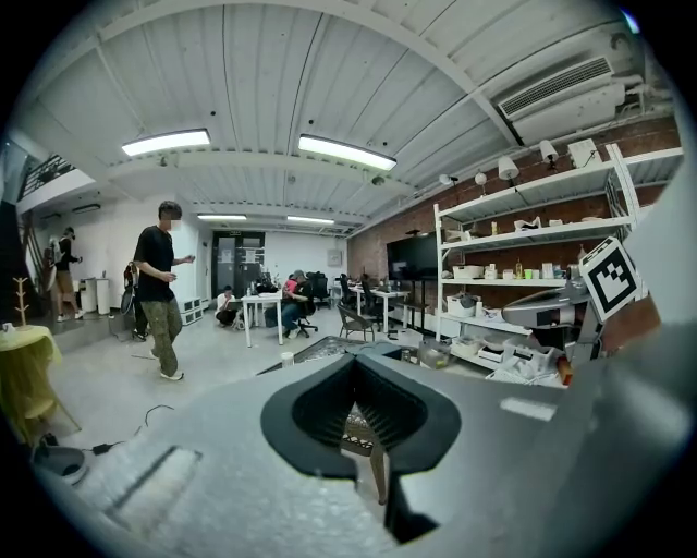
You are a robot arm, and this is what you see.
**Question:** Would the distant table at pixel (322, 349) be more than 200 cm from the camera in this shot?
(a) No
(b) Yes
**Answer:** a

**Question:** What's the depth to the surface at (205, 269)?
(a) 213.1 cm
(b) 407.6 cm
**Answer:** b

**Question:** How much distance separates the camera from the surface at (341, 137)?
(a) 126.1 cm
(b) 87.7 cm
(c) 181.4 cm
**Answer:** c

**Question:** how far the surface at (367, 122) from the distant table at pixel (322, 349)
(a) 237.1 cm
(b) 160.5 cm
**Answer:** a

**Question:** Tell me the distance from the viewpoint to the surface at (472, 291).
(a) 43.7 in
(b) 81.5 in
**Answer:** b

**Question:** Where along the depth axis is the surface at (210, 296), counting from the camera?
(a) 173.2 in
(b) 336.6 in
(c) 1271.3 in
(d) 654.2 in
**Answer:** a

